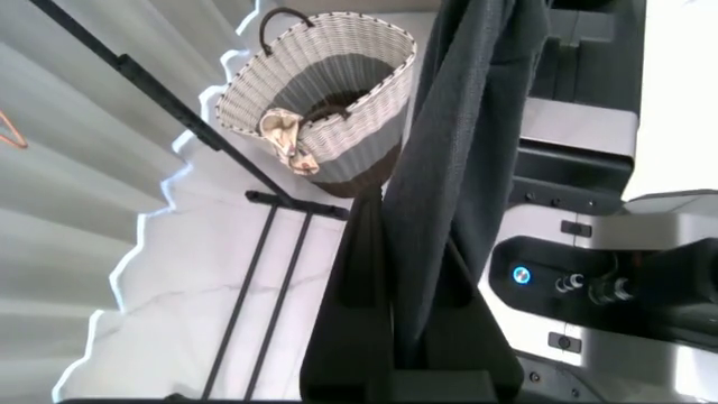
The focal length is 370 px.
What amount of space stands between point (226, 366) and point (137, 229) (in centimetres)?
65.8

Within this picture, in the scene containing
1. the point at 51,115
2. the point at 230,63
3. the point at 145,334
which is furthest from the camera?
the point at 230,63

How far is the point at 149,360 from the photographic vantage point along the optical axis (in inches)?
48.14

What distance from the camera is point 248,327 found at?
117.5 cm

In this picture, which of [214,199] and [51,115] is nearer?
[51,115]

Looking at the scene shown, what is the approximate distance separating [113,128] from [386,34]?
95.5 centimetres

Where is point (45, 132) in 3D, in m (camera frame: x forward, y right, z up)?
(1.039, -0.908, 0.209)

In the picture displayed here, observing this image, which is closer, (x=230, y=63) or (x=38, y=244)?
(x=38, y=244)

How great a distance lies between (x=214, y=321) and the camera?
121.6 centimetres

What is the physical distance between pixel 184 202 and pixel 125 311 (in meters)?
0.446

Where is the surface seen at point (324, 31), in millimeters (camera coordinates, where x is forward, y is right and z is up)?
(970, -89, 464)

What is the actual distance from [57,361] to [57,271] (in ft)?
1.043

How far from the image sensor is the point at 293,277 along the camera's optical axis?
3.928 feet

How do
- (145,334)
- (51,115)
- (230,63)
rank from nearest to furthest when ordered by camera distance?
(51,115) < (145,334) < (230,63)

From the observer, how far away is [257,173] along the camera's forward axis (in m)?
1.027

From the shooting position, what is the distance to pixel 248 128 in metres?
1.043

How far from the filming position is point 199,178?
57.08 inches

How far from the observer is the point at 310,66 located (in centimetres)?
106.2

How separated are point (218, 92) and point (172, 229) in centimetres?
62.9

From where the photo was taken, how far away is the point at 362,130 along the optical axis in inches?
35.83

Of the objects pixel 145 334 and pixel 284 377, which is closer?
pixel 284 377

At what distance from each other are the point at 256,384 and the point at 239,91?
0.862 m

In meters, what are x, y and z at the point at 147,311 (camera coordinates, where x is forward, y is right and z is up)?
(1.291, -0.755, -0.382)
